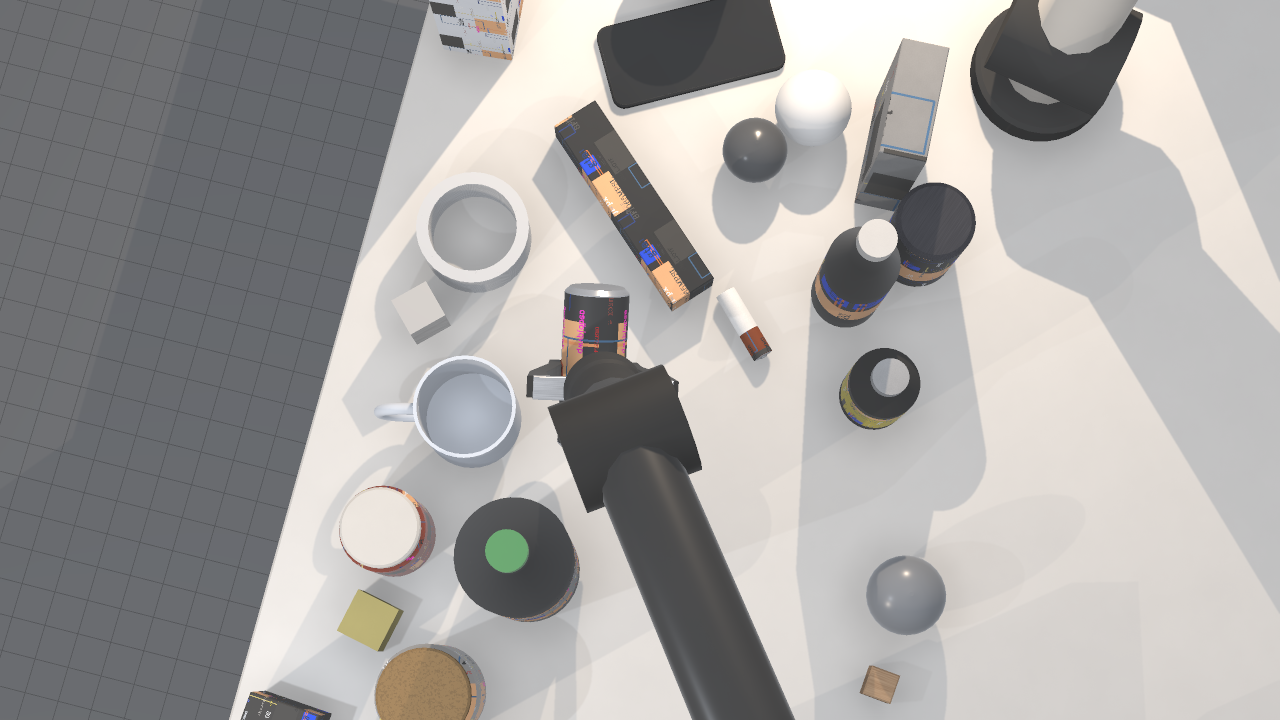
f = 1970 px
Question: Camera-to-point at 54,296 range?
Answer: 8.3 ft

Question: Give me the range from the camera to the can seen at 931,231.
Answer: 5.3 ft

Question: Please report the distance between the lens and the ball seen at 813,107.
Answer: 5.5 ft

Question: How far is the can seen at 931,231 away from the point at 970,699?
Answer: 1.3 ft

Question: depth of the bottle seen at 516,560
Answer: 4.5 ft

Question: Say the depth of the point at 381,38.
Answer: 8.5 ft

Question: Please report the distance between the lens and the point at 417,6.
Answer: 8.5 ft

